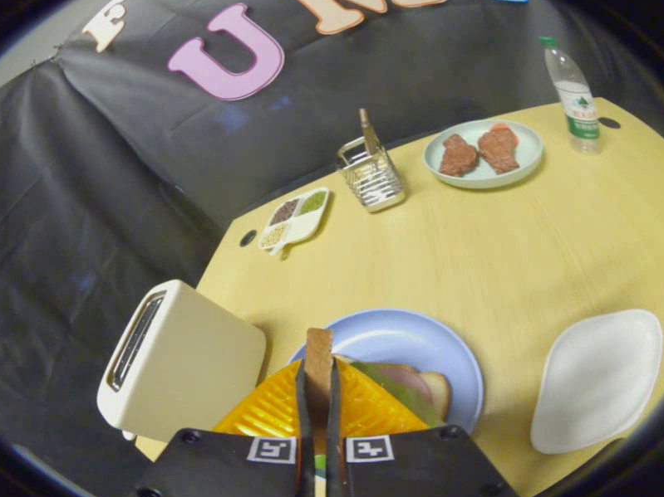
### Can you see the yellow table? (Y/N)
Y

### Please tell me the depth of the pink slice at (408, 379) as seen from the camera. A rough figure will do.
About 8 inches

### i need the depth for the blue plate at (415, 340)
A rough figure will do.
About 10 inches

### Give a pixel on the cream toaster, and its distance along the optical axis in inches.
(182, 361), 9 inches

